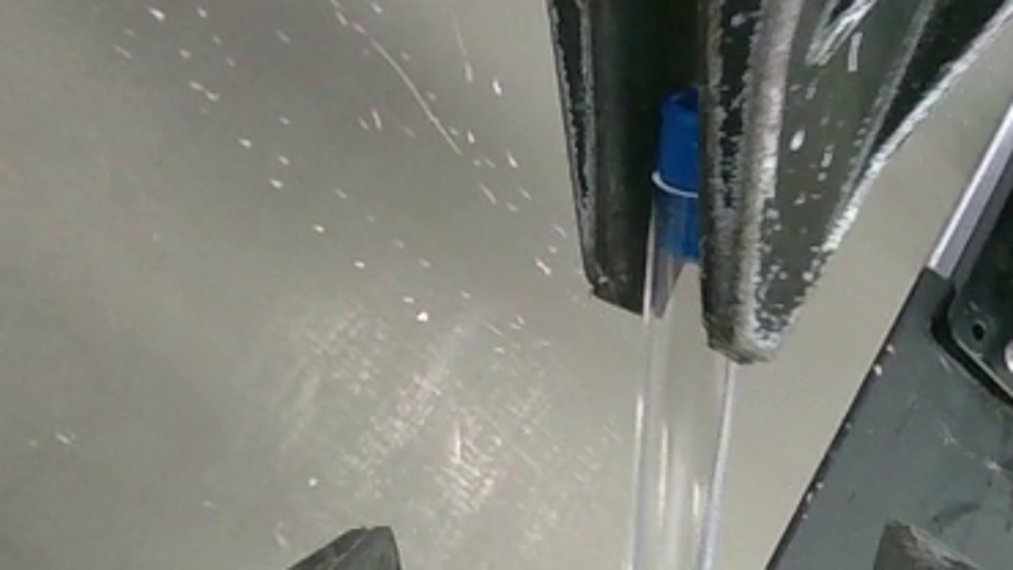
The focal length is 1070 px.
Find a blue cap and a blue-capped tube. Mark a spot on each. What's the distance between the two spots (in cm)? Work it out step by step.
Blue cap: pixel (680, 116), depth ≈ 12.1 cm
Blue-capped tube: pixel (685, 387), depth ≈ 13.6 cm
Offset in the image plane ≈ 3.0 cm
Depth offset = 13.6 - 12.1 = 1.5 cm
Total distance = √(offset in the image plane² + depth offset²) = √(3.0² + 1.5²) = 3.4 cm
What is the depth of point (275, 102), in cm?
28.5
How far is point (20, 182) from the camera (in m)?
0.253
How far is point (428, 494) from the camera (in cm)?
29.1
